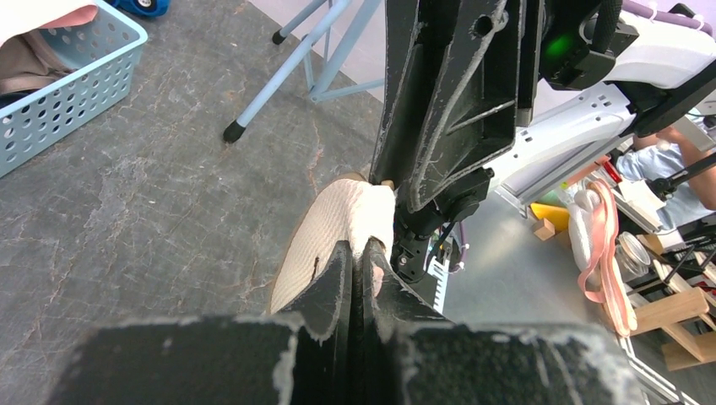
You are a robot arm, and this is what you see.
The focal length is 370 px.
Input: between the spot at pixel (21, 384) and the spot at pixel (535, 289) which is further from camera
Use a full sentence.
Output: Looking at the spot at pixel (21, 384) and the spot at pixel (535, 289), the one further back is the spot at pixel (535, 289).
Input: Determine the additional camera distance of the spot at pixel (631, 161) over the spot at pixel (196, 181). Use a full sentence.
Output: Taking the spot at pixel (196, 181) as the reference, the spot at pixel (631, 161) is farther away by 36.2 inches.
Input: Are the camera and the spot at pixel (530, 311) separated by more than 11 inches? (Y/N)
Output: Y
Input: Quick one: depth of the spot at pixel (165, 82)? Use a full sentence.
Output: The distance from the camera to the spot at pixel (165, 82) is 18.1 inches.
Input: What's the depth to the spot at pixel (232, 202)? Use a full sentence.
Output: The camera is separated from the spot at pixel (232, 202) by 16.3 inches.
